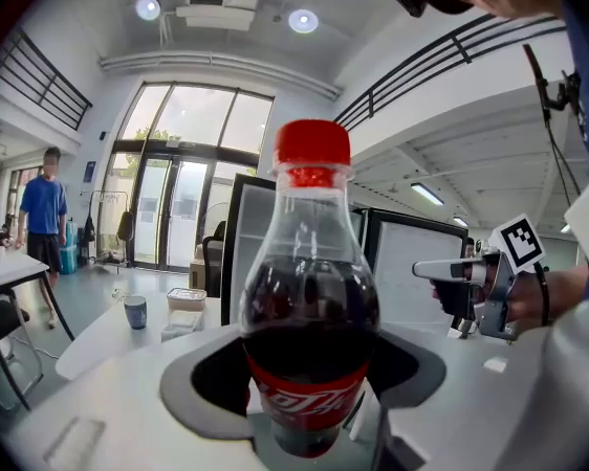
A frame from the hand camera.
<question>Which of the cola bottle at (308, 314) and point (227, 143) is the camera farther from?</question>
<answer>point (227, 143)</answer>
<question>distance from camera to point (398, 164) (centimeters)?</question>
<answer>222</answer>
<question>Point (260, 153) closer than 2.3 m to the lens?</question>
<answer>no</answer>
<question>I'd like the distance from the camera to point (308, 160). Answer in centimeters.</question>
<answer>7</answer>
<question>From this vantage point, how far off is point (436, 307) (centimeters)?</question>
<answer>41</answer>
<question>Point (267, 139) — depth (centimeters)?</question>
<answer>306</answer>
